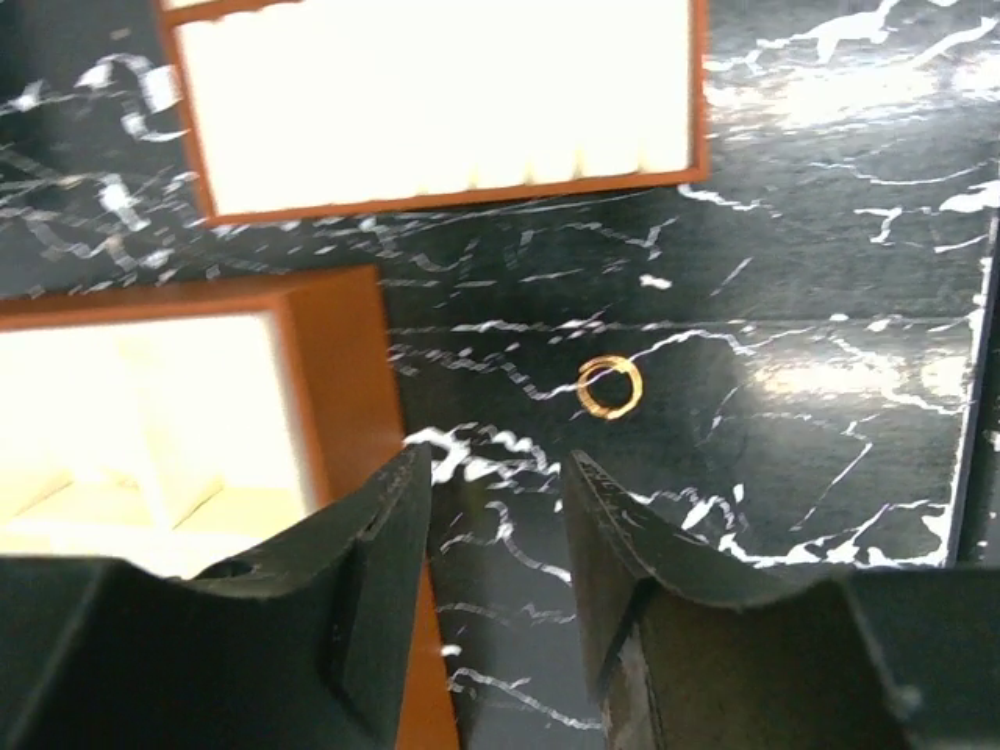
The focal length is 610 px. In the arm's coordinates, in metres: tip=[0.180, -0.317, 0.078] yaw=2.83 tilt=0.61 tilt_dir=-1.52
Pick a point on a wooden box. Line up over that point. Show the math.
Wooden box: at (336, 392)
Where the gripper would land: (543, 382)
Error right in the picture ≈ -0.057 m
Error up in the picture ≈ 0.004 m
Picture right, in the arm's axes = (cos(yaw), sin(yaw)) = (cos(2.83), sin(2.83)) = (-0.952, 0.307)
Picture up, in the arm's axes = (-sin(yaw), cos(yaw)) = (-0.307, -0.952)
Move = error right × picture right + error up × picture up = -0.057 × (-0.952, 0.307) + 0.004 × (-0.307, -0.952) = (0.053, -0.021) m
New position = tip + move = (0.180, -0.317) + (0.053, -0.021) = (0.233, -0.338) m
Length of the move = √(0.053² + (-0.021)²) = 0.057 m
Already lined up (within 0.02 m)? 0.057 ≥ 0.02, so no
